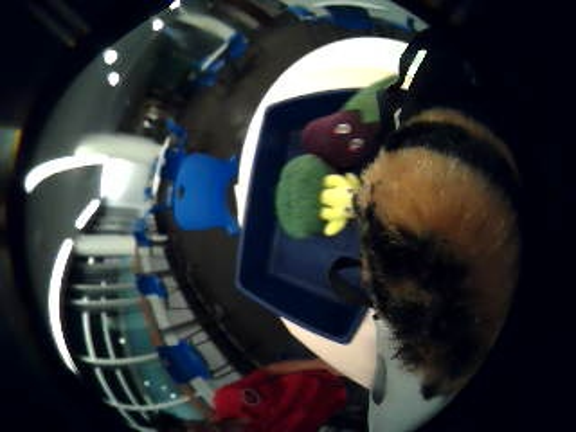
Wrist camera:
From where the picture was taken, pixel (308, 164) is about 20.5 cm away.
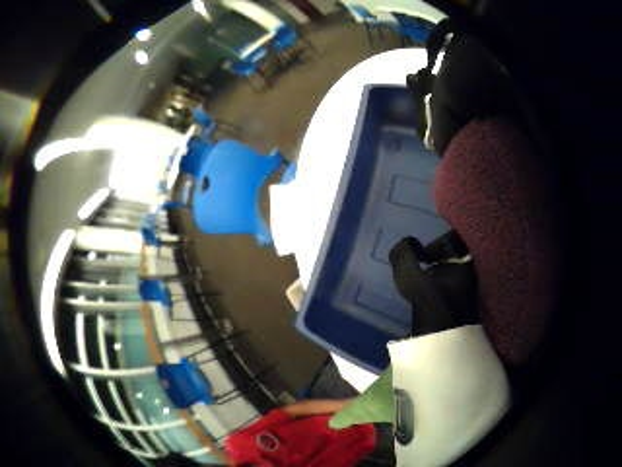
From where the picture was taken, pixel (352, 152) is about 18.0 cm away.
